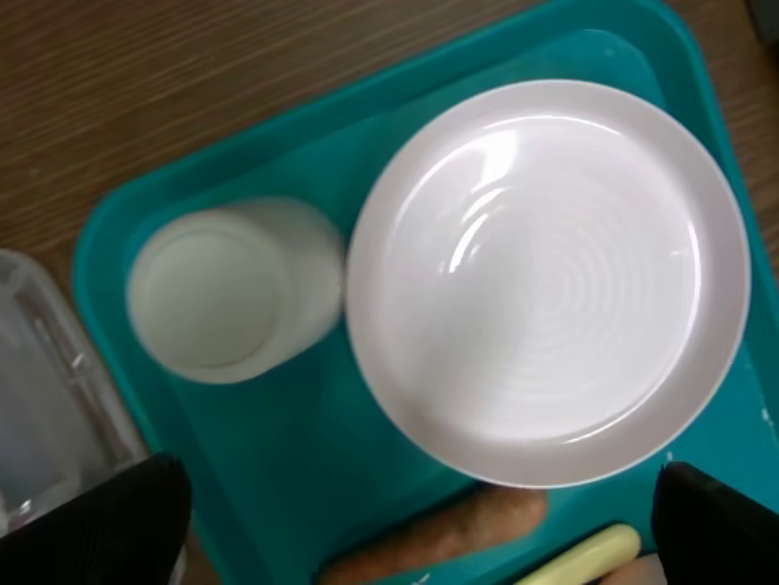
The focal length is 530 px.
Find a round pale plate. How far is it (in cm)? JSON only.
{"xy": [549, 277], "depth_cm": 25.4}
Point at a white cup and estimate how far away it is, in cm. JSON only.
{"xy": [236, 275], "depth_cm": 16.8}
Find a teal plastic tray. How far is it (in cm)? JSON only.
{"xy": [309, 472], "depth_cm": 26.5}
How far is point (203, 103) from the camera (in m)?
0.243
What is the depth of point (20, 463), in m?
0.250
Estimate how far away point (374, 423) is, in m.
0.264
